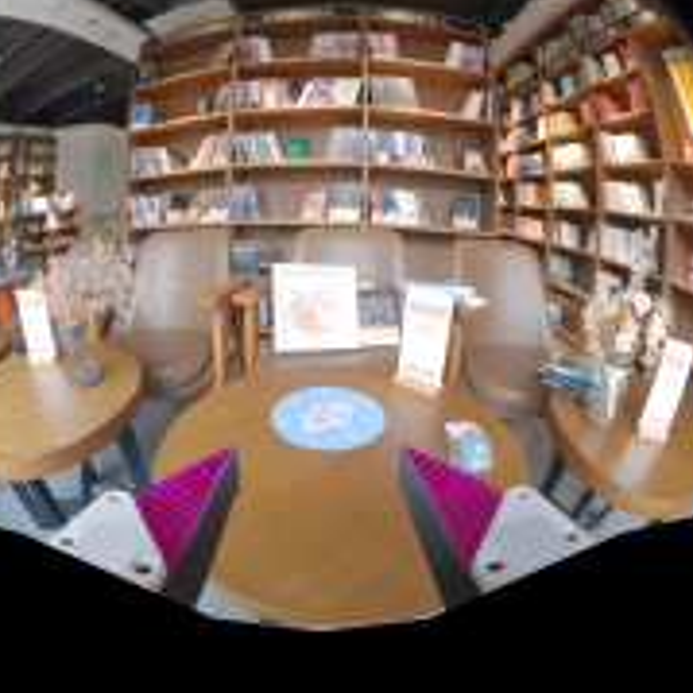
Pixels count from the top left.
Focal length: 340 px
Give me the direct distance from the mouse @ <466, 447> to the round wooden bench @ <323, 532>. Report lengths in millimeters.
245
The round wooden bench @ <323, 532> further away than the mouse @ <466, 447>? Return a boolean.
false
How far back from the lens is the smaller card @ <427, 350>? Report lengths in millimeters.
683
Is point <458, 56> nearer the camera than the round blue mat @ <331, 420>, or is it the reverse?
round blue mat @ <331, 420>
Determine whether point <288, 532> is located at a distance greater than 200mm from the camera. Return a boolean.
true
Find out if point <149, 555> is farther than 30mm from the camera
Return a boolean.
true
Are the camera and point <551, 214> separated by more than 5400mm? Return a boolean.
false
what is distance of point <493, 466> to the camera
Report lengths in millimeters.
477
